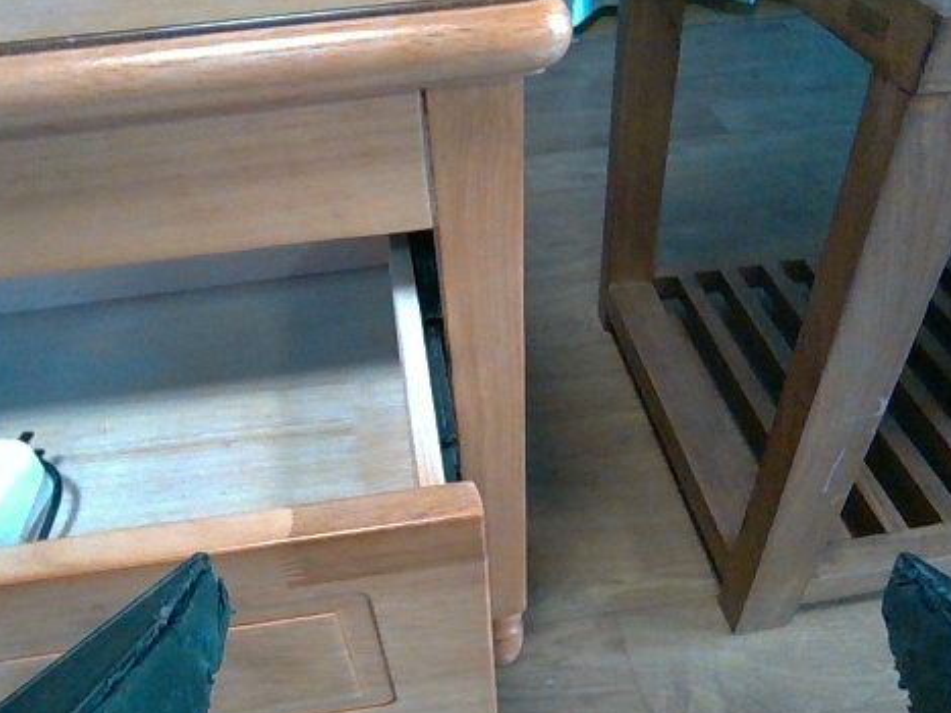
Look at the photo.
Prompt: Is the drawer seen at (247,424) beyond where the jaws end up after a 0.2 metres advance along their pointing direction?
A: No B: Yes
Response: B

Prompt: Side offset from my fingertips to the drawer seen at (247,424)?
A: 0.123 metres left B: 0.123 metres right
Response: A

